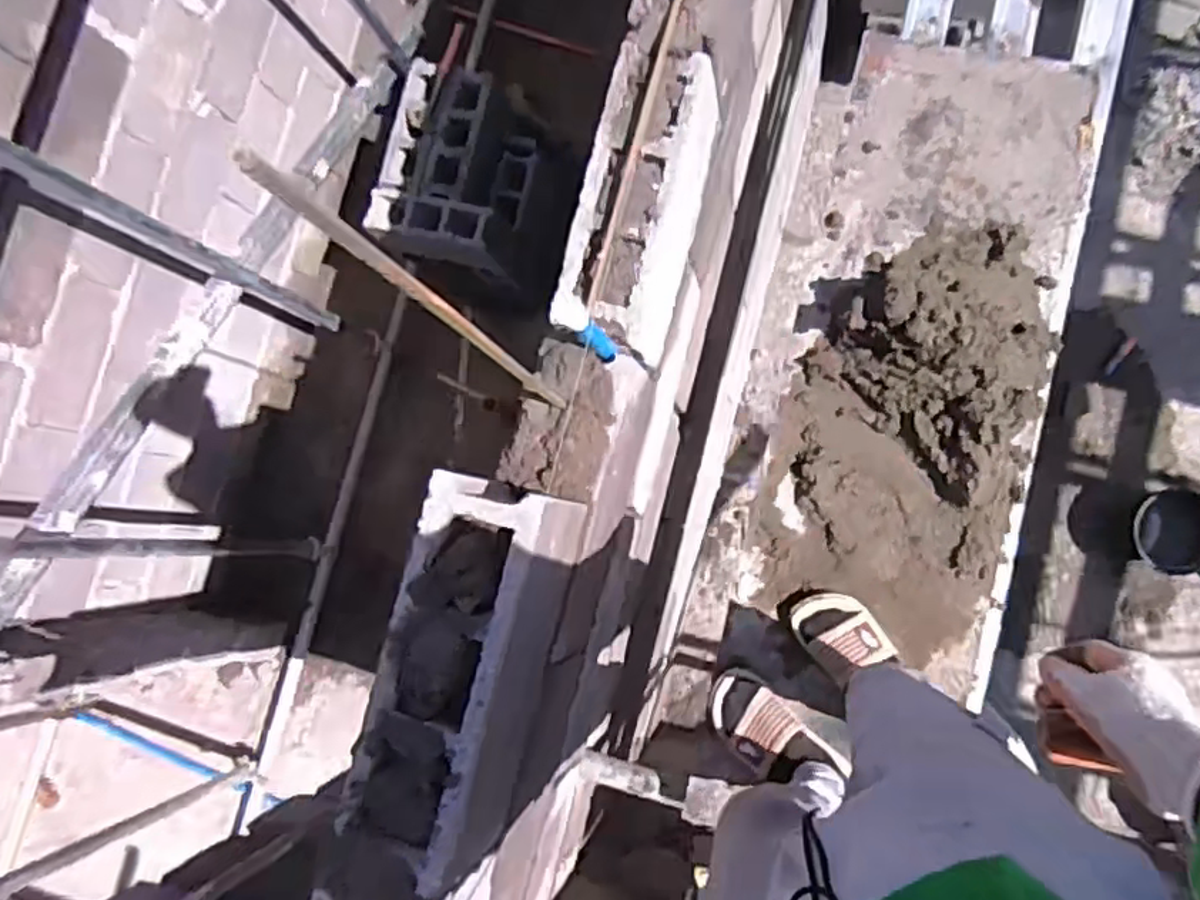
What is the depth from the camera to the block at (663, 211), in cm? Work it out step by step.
Opposite edges: (697, 50), (616, 341)
Real size parallel to the image plane ≈ 42.1 cm
Size in pixels = √((697 − 616)² + (341 − 50)²) = 302 px
Focal length ≈ 800 px
Distance from the camera = focal length × real size / size in pixels = 800 × 42.1 / 302 = 111.5 cm
